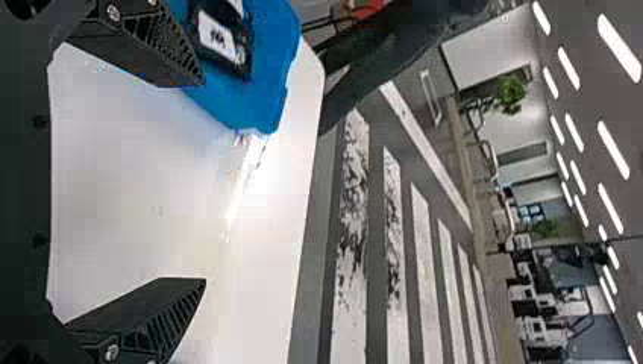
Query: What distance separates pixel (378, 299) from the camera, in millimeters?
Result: 2430
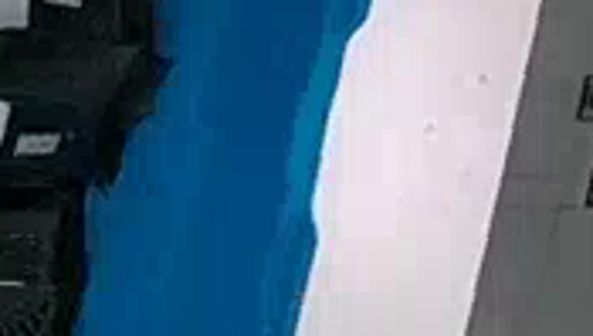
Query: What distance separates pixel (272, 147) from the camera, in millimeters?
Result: 304
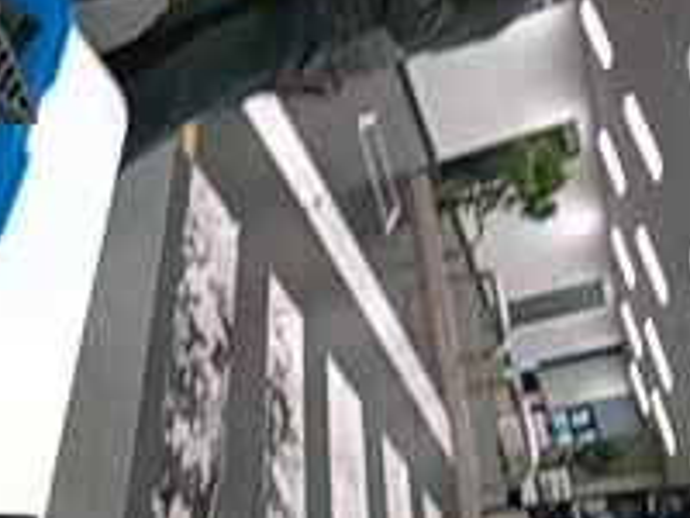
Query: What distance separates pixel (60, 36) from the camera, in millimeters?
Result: 678
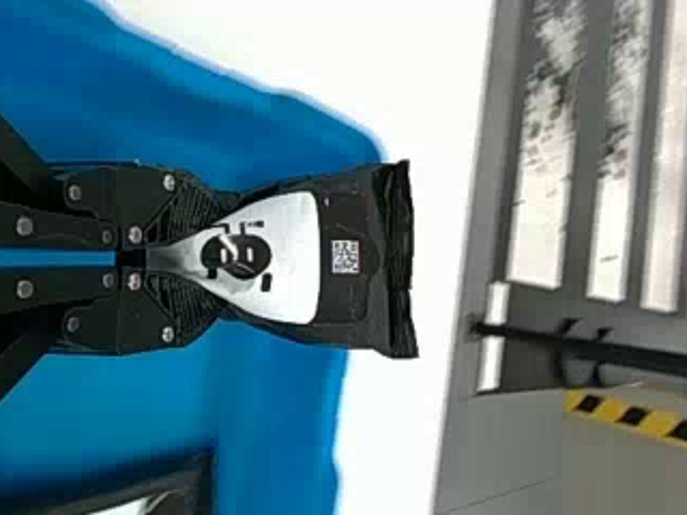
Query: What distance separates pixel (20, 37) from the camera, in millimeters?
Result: 198
